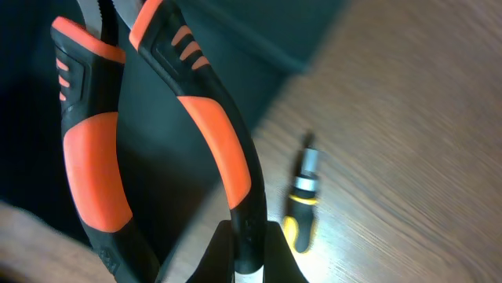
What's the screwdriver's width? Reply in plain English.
Something like 2.3 cm.
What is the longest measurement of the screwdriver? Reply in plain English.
Best guess, 10.3 cm.
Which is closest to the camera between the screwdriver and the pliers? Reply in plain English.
The pliers.
